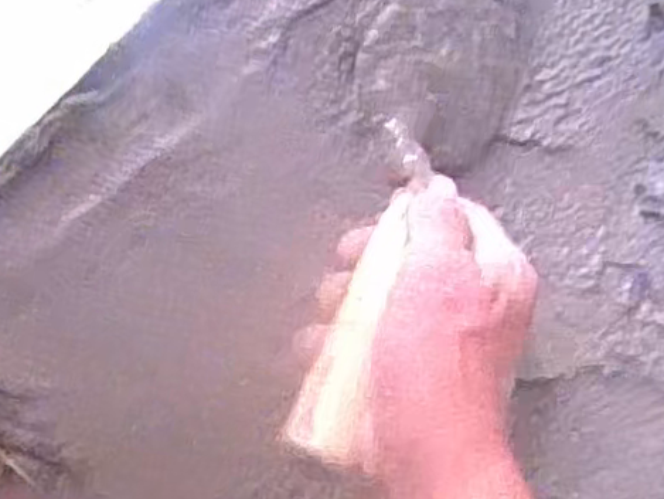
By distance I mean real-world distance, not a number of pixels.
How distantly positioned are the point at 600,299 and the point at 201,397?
21.2 cm

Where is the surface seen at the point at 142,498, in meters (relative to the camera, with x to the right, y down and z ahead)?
(-0.097, 0.127, 0.495)

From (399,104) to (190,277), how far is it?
0.446 ft

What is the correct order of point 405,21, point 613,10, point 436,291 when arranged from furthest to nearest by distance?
1. point 613,10
2. point 405,21
3. point 436,291

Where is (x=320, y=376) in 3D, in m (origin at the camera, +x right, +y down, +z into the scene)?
(-0.004, 0.049, 0.377)

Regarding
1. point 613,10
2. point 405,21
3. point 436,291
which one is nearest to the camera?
point 436,291

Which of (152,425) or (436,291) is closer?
(436,291)

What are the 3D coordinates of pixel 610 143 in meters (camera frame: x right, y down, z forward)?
(0.145, -0.055, 0.504)

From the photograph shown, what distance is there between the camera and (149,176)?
484 millimetres

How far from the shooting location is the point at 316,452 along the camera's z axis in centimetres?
36.8

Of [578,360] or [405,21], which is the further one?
[578,360]

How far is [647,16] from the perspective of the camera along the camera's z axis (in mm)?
503

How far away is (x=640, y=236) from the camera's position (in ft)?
1.66

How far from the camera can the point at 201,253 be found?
48.9cm

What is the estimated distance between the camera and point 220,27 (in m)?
0.48

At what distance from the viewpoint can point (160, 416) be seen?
19.40 inches

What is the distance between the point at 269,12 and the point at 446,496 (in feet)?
0.88

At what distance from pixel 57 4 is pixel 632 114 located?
11.59 inches

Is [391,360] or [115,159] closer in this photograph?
[391,360]

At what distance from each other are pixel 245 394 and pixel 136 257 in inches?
3.51

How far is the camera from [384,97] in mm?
451

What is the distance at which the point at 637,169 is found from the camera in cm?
50.7

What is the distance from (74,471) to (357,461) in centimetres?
19.1
